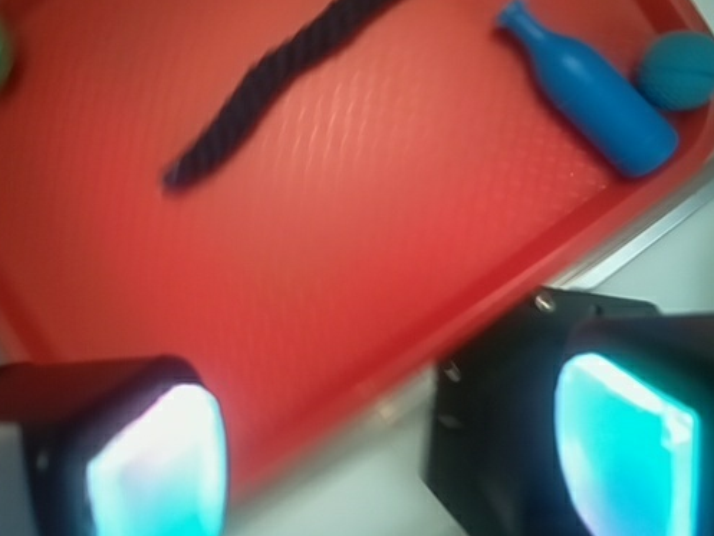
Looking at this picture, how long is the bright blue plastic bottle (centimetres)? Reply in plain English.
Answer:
About 11.5cm, I think.
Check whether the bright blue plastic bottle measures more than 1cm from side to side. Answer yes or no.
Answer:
yes
